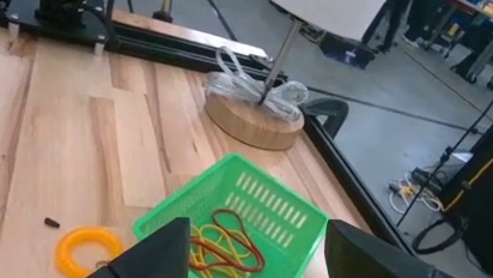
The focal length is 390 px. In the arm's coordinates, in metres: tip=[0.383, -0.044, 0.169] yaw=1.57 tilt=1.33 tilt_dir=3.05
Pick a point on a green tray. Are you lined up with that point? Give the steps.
Green tray: pixel (232, 242)
Where the gripper would land if lowered straight down: below the image
Offset right in the image: about 0.059 m
Offset up in the image: about 0.175 m
Image right, in the arm's axes = (cos(yaw), sin(yaw)) = (cos(1.57), sin(1.57)) = (0.001, 1.000)
Image up, in the arm's axes = (-sin(yaw), cos(yaw)) = (-1.000, 0.001)
Move = offset right * image right + offset up * image up = 0.059 * (0.001, 1.000) + 0.175 * (-1.000, 0.001) = (-0.175, 0.059) m
Goal = tip + move = (0.383, -0.044) + (-0.175, 0.059) = (0.208, 0.015) m
Distance to move = sqrt((-0.175)^2 + 0.059^2) = 0.185 m
Lined up (within 0.02 m)? 0.185 >= 0.02, so no
